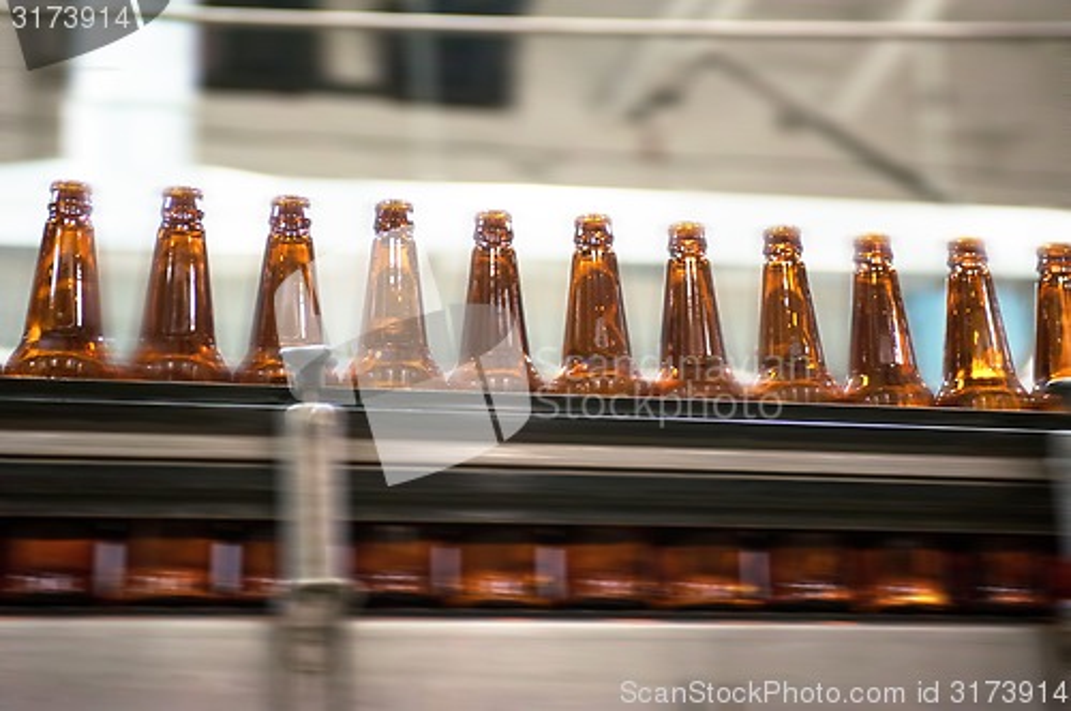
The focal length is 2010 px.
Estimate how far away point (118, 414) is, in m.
1.013
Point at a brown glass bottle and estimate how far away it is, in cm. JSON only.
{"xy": [178, 300], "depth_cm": 117.1}
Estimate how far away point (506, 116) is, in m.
1.517
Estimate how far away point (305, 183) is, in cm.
146.5
